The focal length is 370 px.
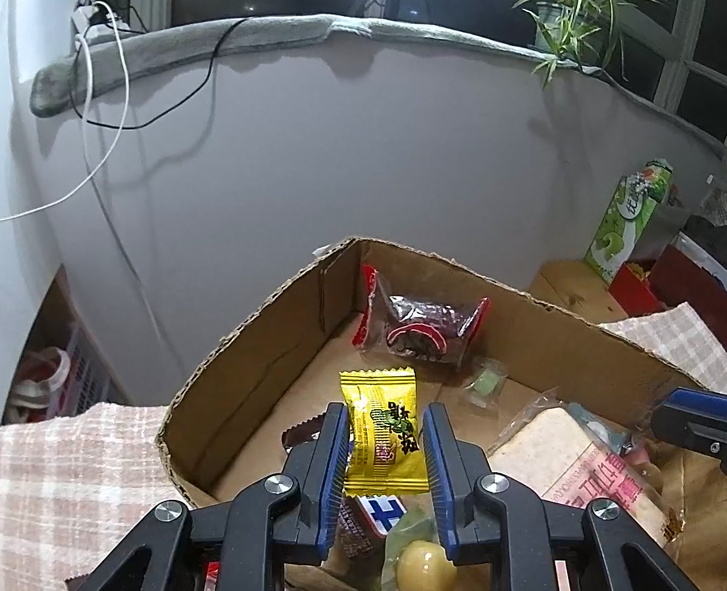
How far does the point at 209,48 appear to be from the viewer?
0.36 metres

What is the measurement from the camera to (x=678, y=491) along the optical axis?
0.442ft

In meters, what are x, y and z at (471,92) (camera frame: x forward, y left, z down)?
(0.480, -0.158, -0.310)

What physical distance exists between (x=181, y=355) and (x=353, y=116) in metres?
0.56

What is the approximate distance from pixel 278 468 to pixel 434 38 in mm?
524

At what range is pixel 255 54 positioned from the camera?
0.38m

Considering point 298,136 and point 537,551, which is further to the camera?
point 298,136

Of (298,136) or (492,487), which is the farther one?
(298,136)

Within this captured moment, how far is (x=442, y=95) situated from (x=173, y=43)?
0.38m

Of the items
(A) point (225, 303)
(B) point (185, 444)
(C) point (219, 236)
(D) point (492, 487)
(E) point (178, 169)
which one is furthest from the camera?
(A) point (225, 303)

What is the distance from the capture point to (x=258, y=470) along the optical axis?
16.5cm

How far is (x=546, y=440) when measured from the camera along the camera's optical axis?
6.01 inches

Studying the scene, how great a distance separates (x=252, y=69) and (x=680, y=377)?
53.4 cm

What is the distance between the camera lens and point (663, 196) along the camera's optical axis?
579mm

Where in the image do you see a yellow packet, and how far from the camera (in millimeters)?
(385, 431), 111 millimeters

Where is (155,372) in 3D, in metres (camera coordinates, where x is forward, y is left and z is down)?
(0.698, 0.454, 0.158)

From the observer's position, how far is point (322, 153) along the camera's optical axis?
502 millimetres

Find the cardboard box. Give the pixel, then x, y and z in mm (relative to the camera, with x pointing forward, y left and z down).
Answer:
(250, 341), at (164, 52, 20)

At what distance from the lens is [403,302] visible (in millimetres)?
200
